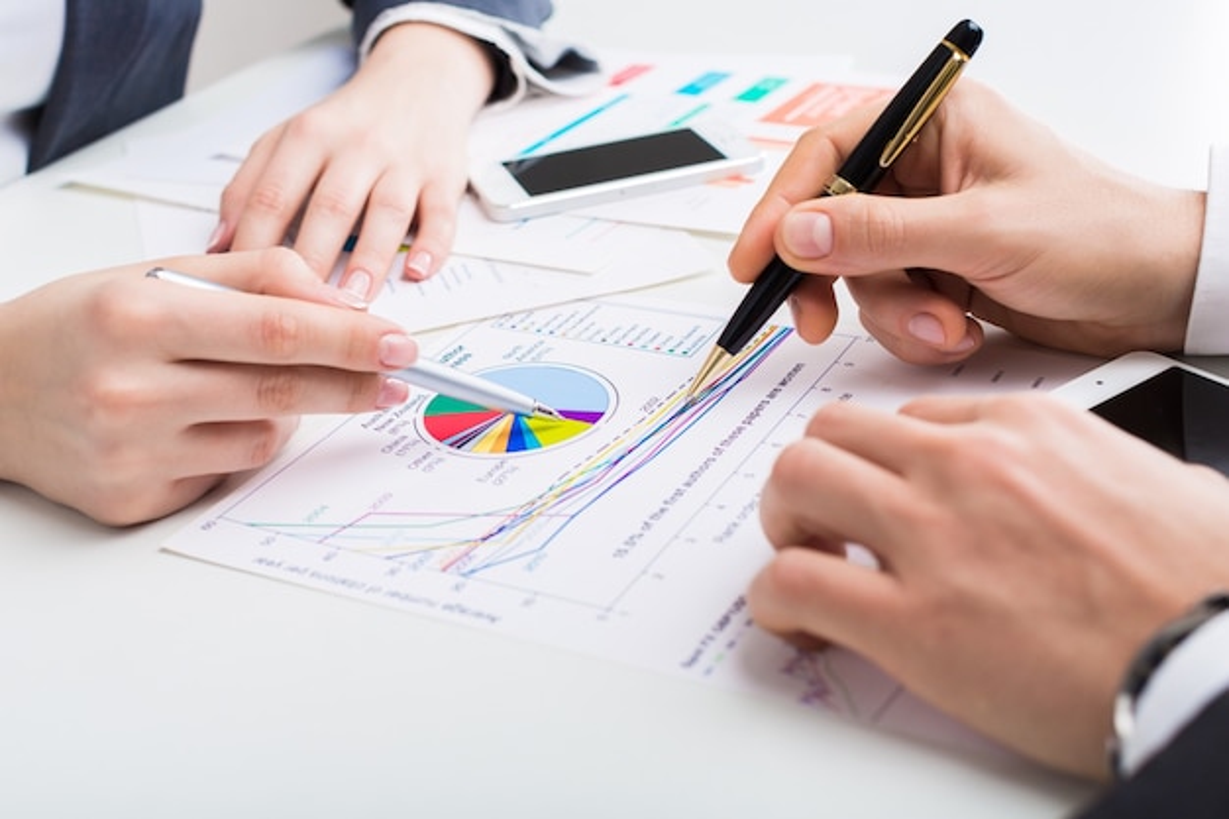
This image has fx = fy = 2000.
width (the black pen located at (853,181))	1 cm.
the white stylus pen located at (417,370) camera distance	55 cm.
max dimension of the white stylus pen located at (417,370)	12 cm.
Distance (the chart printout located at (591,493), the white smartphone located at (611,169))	23 cm.
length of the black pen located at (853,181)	14 cm.
